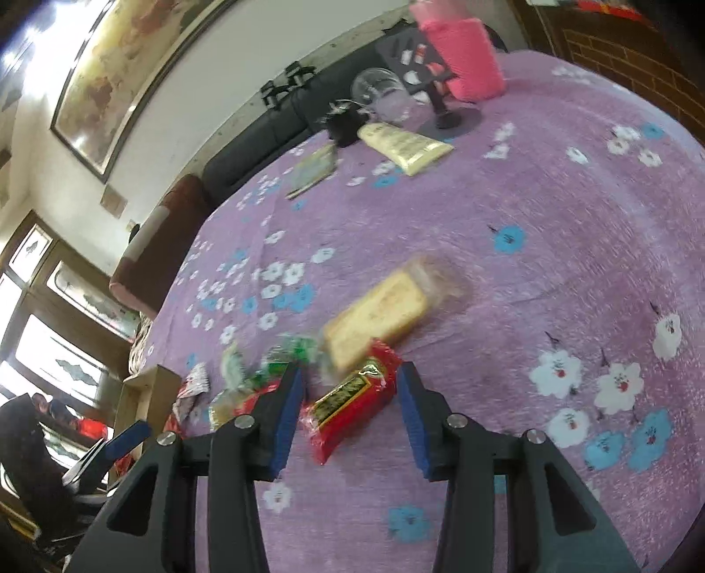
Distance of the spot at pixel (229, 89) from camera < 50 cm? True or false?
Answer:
false
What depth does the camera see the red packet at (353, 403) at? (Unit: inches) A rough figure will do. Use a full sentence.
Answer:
In this image, the depth of the red packet at (353, 403) is roughly 5 in.
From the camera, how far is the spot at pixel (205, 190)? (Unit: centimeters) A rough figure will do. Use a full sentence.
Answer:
In this image, the depth of the spot at pixel (205, 190) is roughly 145 cm.
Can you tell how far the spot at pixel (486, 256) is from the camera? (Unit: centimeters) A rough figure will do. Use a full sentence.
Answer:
The spot at pixel (486, 256) sits 14 cm from the camera.
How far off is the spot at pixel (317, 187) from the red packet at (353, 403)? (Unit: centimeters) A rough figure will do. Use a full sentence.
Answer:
The estimated distance from the spot at pixel (317, 187) to the red packet at (353, 403) is 28 cm.
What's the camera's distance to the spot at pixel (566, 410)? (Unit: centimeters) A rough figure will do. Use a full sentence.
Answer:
The spot at pixel (566, 410) sits 8 cm from the camera.
